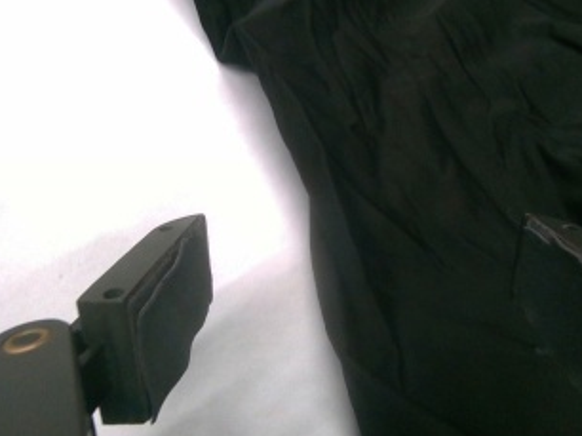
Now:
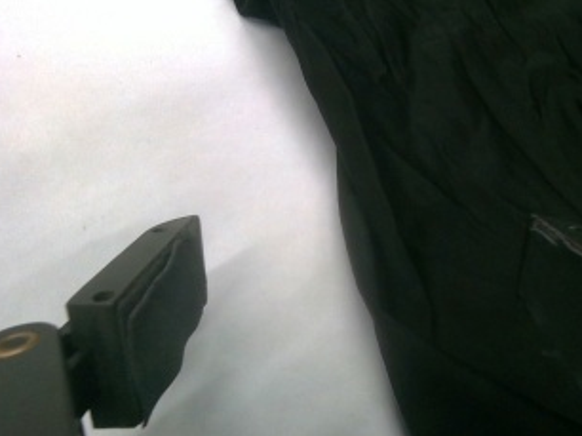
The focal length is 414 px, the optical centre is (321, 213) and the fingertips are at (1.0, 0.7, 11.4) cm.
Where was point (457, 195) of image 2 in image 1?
[424, 239]
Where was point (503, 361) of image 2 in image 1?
[467, 402]
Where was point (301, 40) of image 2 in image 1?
[274, 91]
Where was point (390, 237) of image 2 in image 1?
[358, 283]
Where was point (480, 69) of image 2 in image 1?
[447, 115]
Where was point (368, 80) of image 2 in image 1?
[339, 128]
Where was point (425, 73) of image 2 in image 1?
[394, 119]
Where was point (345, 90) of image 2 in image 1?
[316, 140]
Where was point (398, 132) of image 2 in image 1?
[368, 178]
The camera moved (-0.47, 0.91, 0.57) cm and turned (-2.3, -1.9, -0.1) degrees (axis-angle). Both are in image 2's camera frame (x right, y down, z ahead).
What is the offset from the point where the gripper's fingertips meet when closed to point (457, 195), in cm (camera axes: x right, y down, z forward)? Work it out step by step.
Match in image 1: (424, 239)
Lens distortion: small
Without the rotation = (424, 239) rotated by (2.3, 1.9, 0.1) degrees = (438, 223)
Parallax in y = 223 - 195 = 28 px
Pixels from centre = 223 - 213 = 10 px
Depth = (focal length * move down - pixels from centre * move ahead) / parallax = (414 * 0.91 - 10 * 0.57) / 28 = (376.74 - 5.7) / 28 = 371.04 / 28 = 13.3 cm
Right of the camera = (x - centre x) * depth / focal length = (457 - 321) * 13.3 / 414 = 4.4 cm
Down from the camera = (y - centre y) * depth / focal length = (195 - 213) * 13.3 / 414 = -0.6 cm
Offset = (right, down, depth) - fingertips = (4.4, -0.6, 13.3) - (1.0, 0.7, 11.4) = (3.4, -1.3, 1.9) cm
Is that point where the fingertips would close? no
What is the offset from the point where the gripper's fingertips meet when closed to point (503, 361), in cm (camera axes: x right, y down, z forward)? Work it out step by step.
Match in image 1: (467, 402)
Lens distortion: small
Without the rotation = (467, 402) rotated by (2.3, 1.9, 0.1) degrees = (480, 385)
Parallax in y = 385 - 361 = 24 px
Pixels from centre = 385 - 213 = 172 px
Depth = (focal length * move down - pixels from centre * move ahead) / parallax = (414 * 0.91 - 172 * 0.57) / 24 = (376.74 - 98.04) / 24 = 278.7 / 24 = 11.6 cm
Right of the camera = (x - centre x) * depth / focal length = (503 - 321) * 11.6 / 414 = 5.1 cm
Down from the camera = (y - centre y) * depth / focal length = (361 - 213) * 11.6 / 414 = 4.1 cm
Offset = (right, down, depth) - fingertips = (5.1, 4.1, 11.6) - (1.0, 0.7, 11.4) = (4.1, 3.4, 0.2) cm
Is that point where the fingertips would close? no
